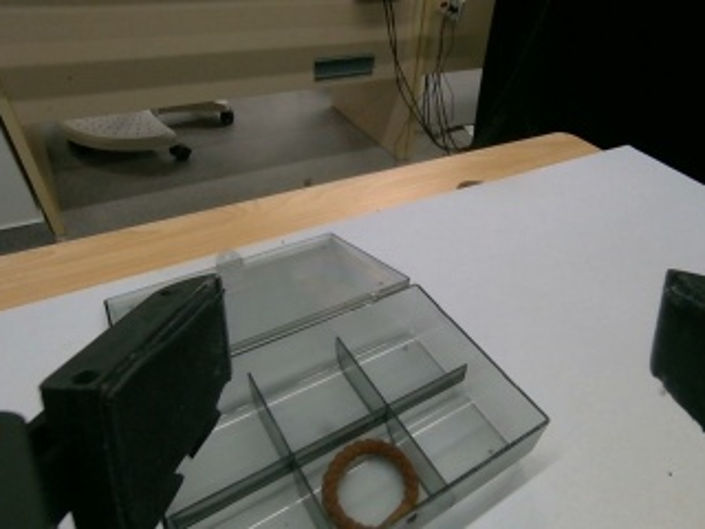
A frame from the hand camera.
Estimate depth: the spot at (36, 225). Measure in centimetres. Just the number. 137.2
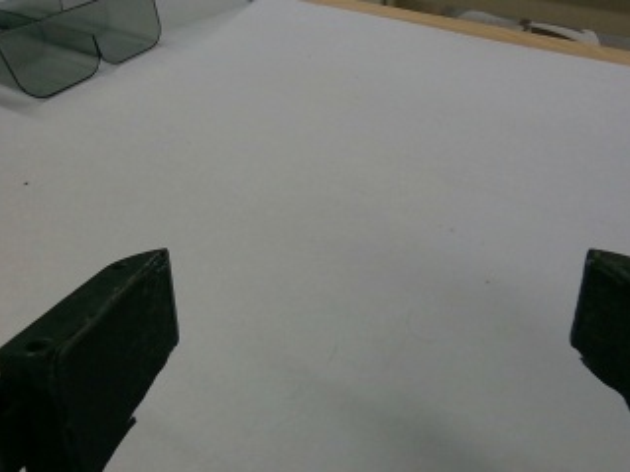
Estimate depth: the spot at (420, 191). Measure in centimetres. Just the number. 21.0
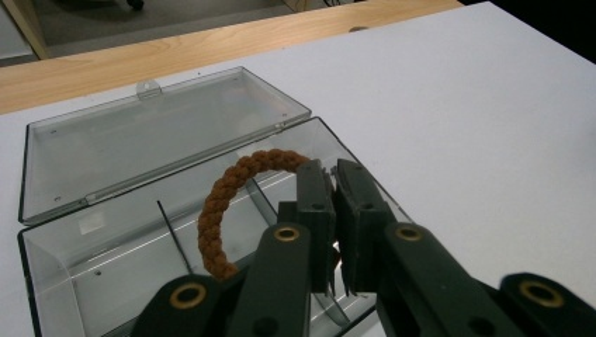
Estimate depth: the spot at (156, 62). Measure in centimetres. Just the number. 33.2
